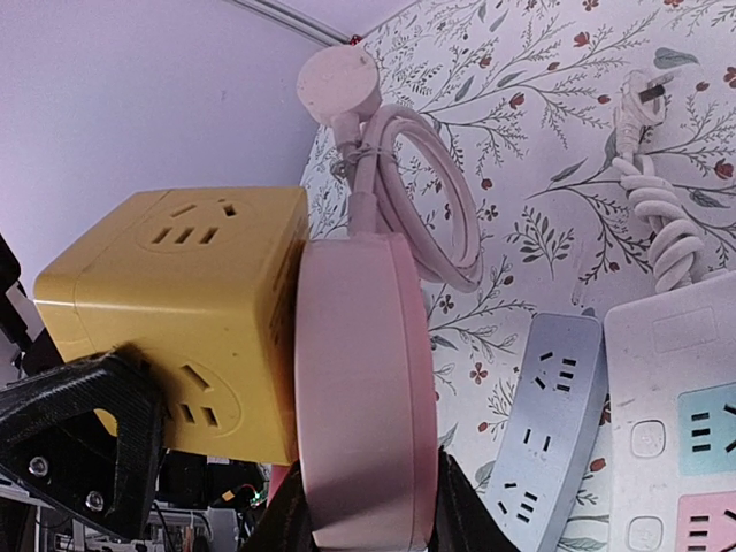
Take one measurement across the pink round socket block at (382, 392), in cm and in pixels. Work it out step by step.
Real span ≈ 2.7 cm
Opposite edges: (297, 398), (432, 389)
Span in the image = √((432 − 297)² + (398 − 389)²) = 135 px
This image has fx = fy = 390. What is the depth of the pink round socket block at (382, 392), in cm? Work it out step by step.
Distance from the camera = focal length × real span ÷ span in the image = 390 × 2.7 ÷ 135 = 7.8 cm
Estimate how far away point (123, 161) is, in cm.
54.5
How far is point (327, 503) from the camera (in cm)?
7.3
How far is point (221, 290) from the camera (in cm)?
7.0
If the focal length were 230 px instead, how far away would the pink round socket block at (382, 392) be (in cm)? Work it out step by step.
Distance from the camera = focal length × real span ÷ span in the image = 230 × 2.7 ÷ 135 = 4.6 cm
